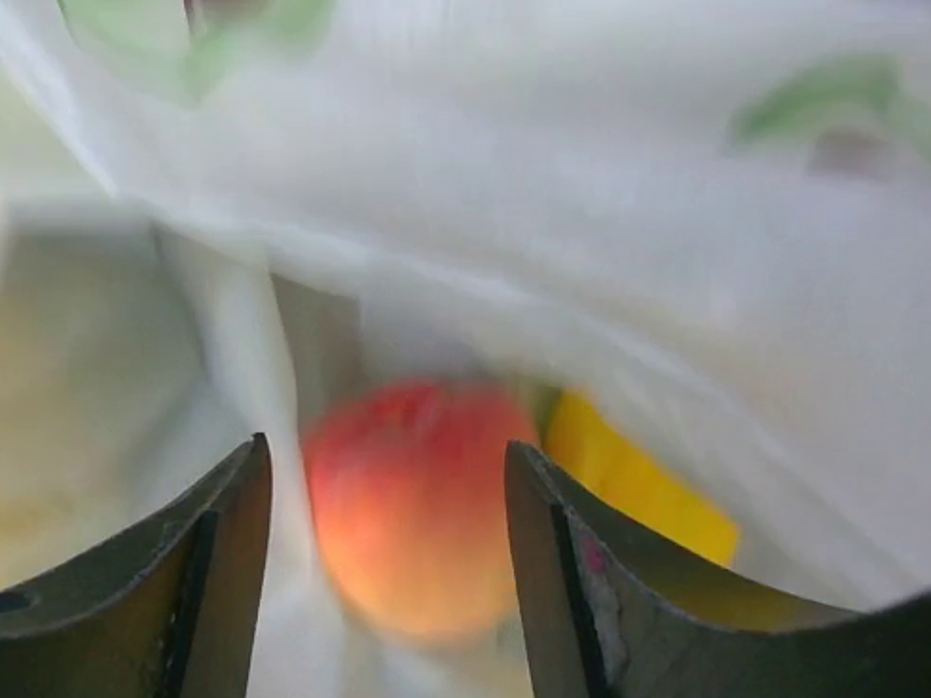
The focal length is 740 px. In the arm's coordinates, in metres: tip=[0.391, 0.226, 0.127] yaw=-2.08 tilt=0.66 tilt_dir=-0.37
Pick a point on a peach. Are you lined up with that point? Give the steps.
Peach: at (404, 465)
Spot straight below the gripper: (423, 354)
Error right in the image ≈ -0.001 m
Error up in the image ≈ -0.019 m
Image right, in the arm's axes = (cos(yaw), sin(yaw)) = (cos(-2.08), sin(-2.08)) = (-0.487, -0.873)
Image up, in the arm's axes = (-sin(yaw), cos(yaw)) = (0.873, -0.487)
Move = error right · image right + error up · image up = -0.001 · (-0.487, -0.873) + (-0.019) · (0.873, -0.487) = (-0.016, 0.010) m
New position = tip + move = (0.391, 0.226) + (-0.016, 0.010) = (0.375, 0.236) m
Distance to move = √((-0.016)² + 0.010²) = 0.019 m
Lined up (within 0.02 m)? 0.019 < 0.02, so yes
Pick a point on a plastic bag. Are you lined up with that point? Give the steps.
Plastic bag: at (512, 152)
Spot straight below the gripper: (423, 354)
Error right in the image ≈ 0.028 m
Error up in the image ≈ 0.065 m
Image right, in the arm's axes = (cos(yaw), sin(yaw)) = (cos(-2.08), sin(-2.08)) = (-0.487, -0.873)
Image up, in the arm's axes = (-sin(yaw), cos(yaw)) = (0.873, -0.487)
Move = error right · image right + error up · image up = 0.028 · (-0.487, -0.873) + 0.065 · (0.873, -0.487) = (0.043, -0.056) m
New position = tip + move = (0.391, 0.226) + (0.043, -0.056) = (0.434, 0.170) m
Distance to move = √(0.043² + (-0.056)²) = 0.071 m
Lined up (within 0.02 m)? 0.071 ≥ 0.02, so no
